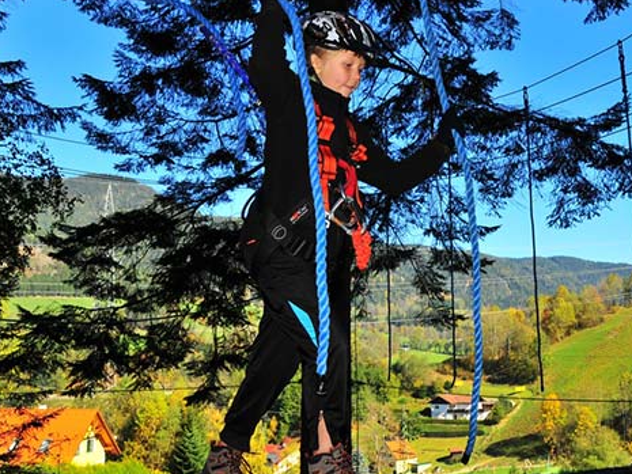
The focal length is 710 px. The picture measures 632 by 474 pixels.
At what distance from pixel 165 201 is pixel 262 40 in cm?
606

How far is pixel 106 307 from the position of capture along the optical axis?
8.36 metres

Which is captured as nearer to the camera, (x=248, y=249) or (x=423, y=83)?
(x=248, y=249)

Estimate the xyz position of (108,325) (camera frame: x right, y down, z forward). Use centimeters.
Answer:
(-234, 99, 808)

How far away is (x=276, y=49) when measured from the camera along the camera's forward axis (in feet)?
7.34

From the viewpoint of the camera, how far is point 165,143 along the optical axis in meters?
8.12

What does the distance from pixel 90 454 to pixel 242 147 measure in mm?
59057

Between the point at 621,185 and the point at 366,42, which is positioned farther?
the point at 621,185

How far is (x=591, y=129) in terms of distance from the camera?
315 inches

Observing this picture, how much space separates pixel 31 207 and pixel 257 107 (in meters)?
3.81

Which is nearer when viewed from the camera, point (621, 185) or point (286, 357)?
point (286, 357)

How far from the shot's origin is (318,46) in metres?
2.34

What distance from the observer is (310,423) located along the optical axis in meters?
2.17

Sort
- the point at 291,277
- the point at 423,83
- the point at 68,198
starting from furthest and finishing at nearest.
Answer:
1. the point at 68,198
2. the point at 423,83
3. the point at 291,277

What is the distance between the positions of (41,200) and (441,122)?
823 cm

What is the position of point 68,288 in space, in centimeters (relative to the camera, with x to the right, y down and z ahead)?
(-328, 68, 952)

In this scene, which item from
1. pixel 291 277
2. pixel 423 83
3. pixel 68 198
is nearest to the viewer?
pixel 291 277

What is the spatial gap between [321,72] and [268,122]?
25 cm

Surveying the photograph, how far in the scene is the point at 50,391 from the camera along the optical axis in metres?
9.89

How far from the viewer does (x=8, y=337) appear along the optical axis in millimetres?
9249

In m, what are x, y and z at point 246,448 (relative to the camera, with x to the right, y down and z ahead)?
(-0.23, 0.72, 2.43)

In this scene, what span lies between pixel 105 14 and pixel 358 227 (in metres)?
6.80

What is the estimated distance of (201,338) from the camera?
9.55 meters
